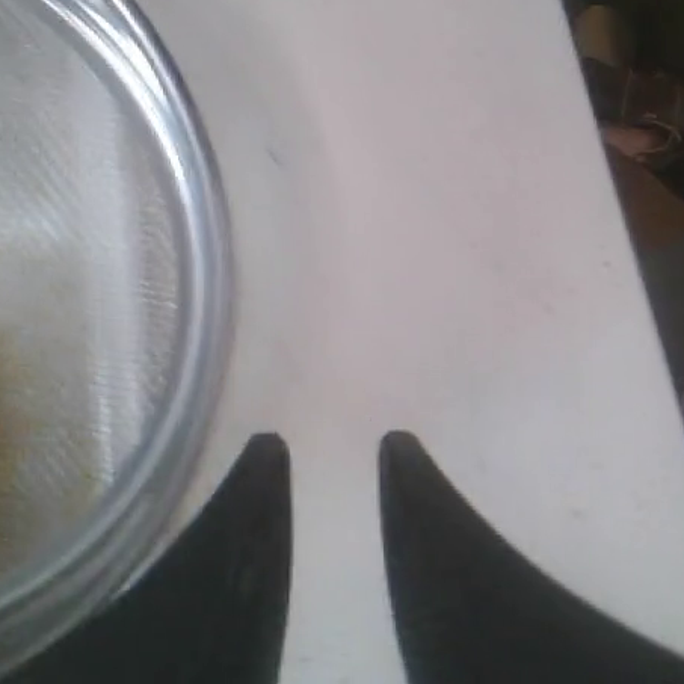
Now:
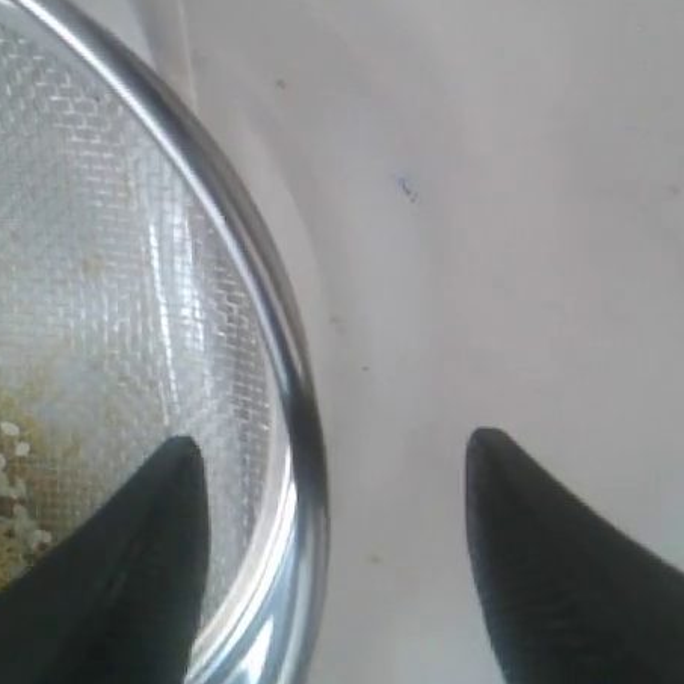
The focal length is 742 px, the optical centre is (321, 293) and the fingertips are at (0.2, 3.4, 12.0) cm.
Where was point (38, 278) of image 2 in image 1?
out of view
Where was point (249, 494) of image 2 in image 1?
[156, 384]
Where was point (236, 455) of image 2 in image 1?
[144, 345]
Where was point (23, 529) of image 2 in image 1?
out of view
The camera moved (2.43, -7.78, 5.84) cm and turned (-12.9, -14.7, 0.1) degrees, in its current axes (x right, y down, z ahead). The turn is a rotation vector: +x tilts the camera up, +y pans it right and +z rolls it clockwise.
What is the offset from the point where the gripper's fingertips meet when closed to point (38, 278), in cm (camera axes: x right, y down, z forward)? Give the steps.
Same point in image 1: out of view, so can't triangulate
Depth ≈ 17.0 cm
Right of the camera = (x - centre x) · depth / focal length = (38 - 321) · 17.0 / 742 = -6.5 cm
Down from the camera = (y - centre y) · depth / focal length = (278 - 293) · 17.0 / 742 = -0.3 cm
Offset = (right, down, depth) - fingertips = (-6.5, -0.3, 17.0) - (0.2, 3.4, 12.0) = (-6.7, -3.7, 5.0) cm
Would closing now pinch that exact spot? no
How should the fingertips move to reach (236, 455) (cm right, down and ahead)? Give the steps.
Same point in image 1: (144, 345)
Lens distortion: small
Corrected for the turn = (144, 345) rotated by (12.9, 14.7, -0.1) degrees = (338, 177)
Shift in y = 177 - 455 = -278 px
Pixels from centre = 177 - 293 = -116 px
Depth = (focal length · move down - pixels from centre · move ahead) / shift = (742 · (-7.78) - (-116) · 5.84) / (-278) = (-5772.76 - (-677.44)) / (-278) = -5095.32 / (-278) = 18.3 cm
Right of the camera = (x - centre x) · depth / focal length = (236 - 321) · 18.3 / 742 = -2.1 cm
Down from the camera = (y - centre y) · depth / focal length = (455 - 293) · 18.3 / 742 = 4.0 cm
Offset = (right, down, depth) - fingertips = (-2.1, 4.0, 18.3) - (0.2, 3.4, 12.0) = (-2.3, 0.6, 6.3) cm
Would closing now pinch that exact spot? no
